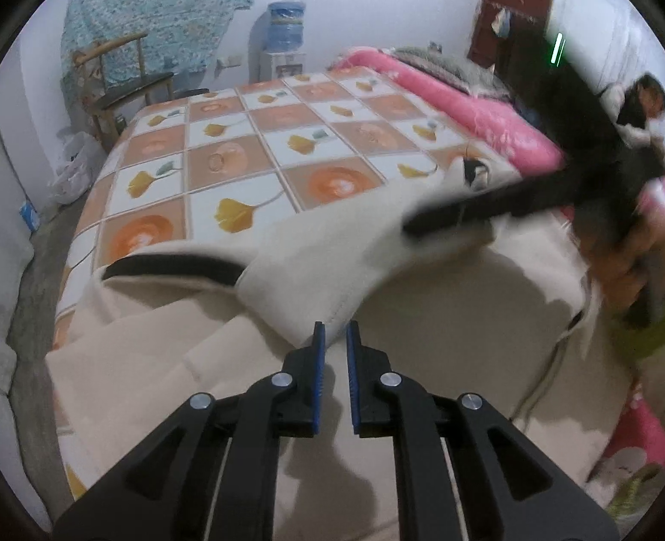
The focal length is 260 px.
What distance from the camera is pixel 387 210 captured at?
6.79 inches

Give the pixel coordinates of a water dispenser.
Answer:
[284, 35]

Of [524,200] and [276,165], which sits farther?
[276,165]

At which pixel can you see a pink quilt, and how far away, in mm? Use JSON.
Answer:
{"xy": [462, 108], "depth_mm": 395}

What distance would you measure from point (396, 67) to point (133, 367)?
0.733 meters

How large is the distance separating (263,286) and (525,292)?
191 mm

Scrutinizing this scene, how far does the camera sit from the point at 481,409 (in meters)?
0.062

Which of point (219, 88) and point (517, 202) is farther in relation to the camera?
point (219, 88)

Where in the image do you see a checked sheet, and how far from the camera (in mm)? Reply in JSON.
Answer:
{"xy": [257, 155], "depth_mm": 269}

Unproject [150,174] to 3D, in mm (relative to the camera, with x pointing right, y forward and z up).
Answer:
(-210, 236, 109)

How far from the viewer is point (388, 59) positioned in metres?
0.528

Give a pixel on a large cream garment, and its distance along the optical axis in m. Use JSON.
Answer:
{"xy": [376, 326], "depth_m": 0.153}

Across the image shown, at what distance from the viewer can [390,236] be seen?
0.165 m

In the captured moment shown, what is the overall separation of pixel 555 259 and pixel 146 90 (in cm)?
146.4

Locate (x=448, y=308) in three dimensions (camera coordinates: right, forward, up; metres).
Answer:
(0.077, 0.163, -0.025)

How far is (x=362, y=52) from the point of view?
55.6cm

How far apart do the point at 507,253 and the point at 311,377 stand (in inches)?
7.57

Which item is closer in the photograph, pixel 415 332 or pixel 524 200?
pixel 524 200

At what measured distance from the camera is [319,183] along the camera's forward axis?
0.805ft

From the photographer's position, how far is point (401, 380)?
0.078 m

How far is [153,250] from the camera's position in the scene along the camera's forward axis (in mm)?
141

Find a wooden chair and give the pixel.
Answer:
(129,87)
